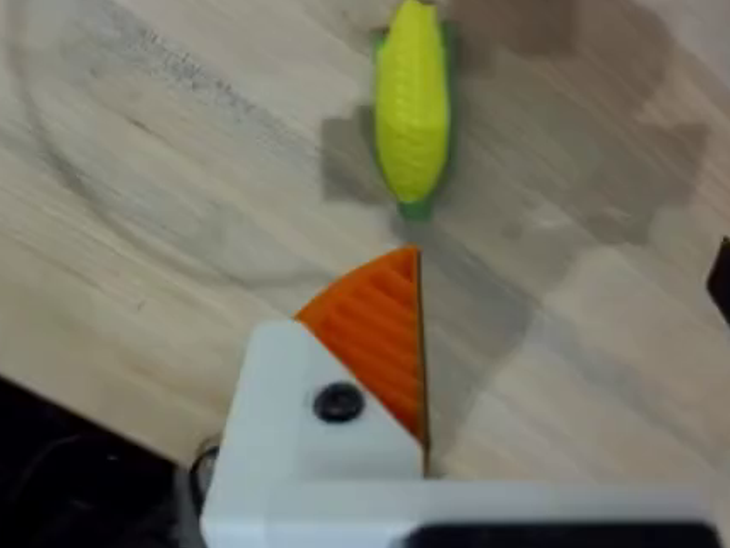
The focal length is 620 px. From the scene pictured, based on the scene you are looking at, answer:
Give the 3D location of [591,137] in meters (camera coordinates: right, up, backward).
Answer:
(0.111, 0.067, -0.295)

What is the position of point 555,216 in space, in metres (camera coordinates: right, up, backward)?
(0.098, 0.029, -0.311)

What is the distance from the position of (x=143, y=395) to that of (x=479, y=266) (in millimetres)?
203

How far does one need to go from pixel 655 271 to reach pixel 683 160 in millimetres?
60

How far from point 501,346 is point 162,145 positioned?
0.204 meters

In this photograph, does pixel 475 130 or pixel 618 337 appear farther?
pixel 618 337

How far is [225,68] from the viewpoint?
0.293m

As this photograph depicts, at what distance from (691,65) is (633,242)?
3.54 inches

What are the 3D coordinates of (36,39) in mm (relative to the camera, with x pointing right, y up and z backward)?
(-147, 106, -293)

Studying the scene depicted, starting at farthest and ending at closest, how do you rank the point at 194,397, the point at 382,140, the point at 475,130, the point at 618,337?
the point at 194,397
the point at 618,337
the point at 475,130
the point at 382,140

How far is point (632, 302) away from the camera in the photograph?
0.327 meters

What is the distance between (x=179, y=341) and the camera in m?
0.349

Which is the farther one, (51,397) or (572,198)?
(51,397)

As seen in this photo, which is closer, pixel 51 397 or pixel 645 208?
pixel 645 208

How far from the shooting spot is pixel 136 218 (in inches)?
12.70

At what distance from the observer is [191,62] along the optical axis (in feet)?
0.960

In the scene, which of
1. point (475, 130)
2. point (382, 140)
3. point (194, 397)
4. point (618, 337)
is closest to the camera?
point (382, 140)

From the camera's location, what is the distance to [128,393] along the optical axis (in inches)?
14.35

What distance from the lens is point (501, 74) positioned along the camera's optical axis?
0.939ft

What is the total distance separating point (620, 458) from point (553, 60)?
239 millimetres

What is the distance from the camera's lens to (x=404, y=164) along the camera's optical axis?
0.886ft

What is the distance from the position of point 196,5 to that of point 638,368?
0.296 meters

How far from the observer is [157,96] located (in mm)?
299
